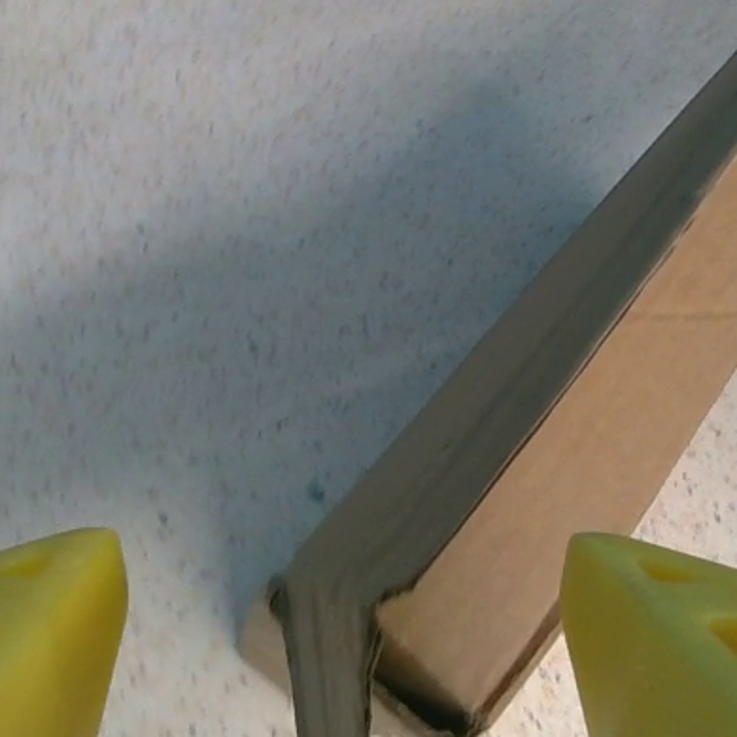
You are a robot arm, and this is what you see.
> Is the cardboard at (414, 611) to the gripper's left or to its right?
right
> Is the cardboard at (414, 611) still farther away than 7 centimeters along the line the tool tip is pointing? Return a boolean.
False
